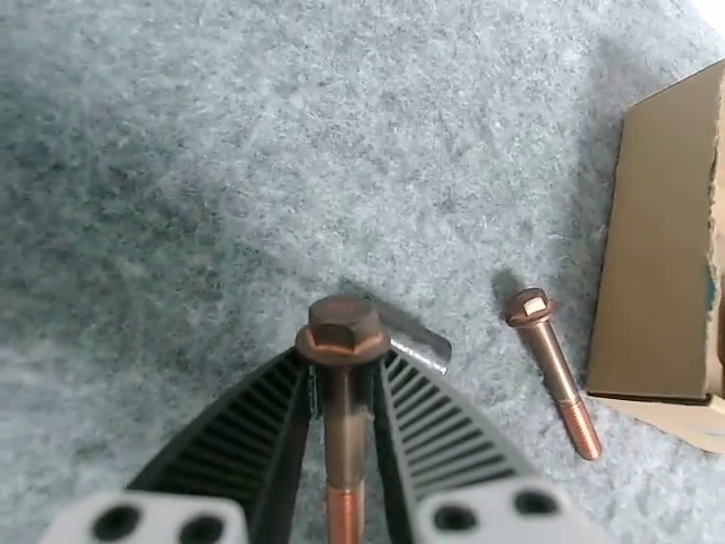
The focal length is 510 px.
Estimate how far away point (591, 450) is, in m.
0.209
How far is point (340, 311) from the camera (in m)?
0.110
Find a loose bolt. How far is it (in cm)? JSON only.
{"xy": [554, 372], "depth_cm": 20.4}
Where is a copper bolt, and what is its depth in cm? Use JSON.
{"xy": [338, 341], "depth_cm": 10.7}
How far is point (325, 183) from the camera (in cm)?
18.3
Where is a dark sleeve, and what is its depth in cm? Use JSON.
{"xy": [418, 343], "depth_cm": 17.5}
